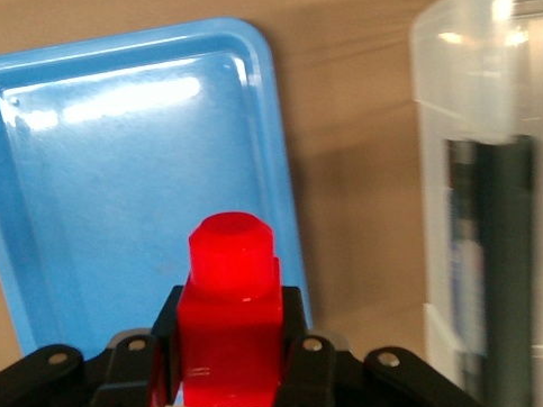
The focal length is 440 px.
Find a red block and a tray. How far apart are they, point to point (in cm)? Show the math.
Red block: pixel (231, 309), depth ~ 13.0 cm
Tray: pixel (101, 181), depth ~ 38.8 cm
Gap across the image ~ 13.6 cm
Depth gap = 38.8 - 13.0 = 25.8 cm
Total distance = sqrt(gap across the image**2 + depth gap**2) = sqrt(13.6**2 + 25.8**2) = 29.2 cm
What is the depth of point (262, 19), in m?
0.36
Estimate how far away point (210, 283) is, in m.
0.13
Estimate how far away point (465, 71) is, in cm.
21.3
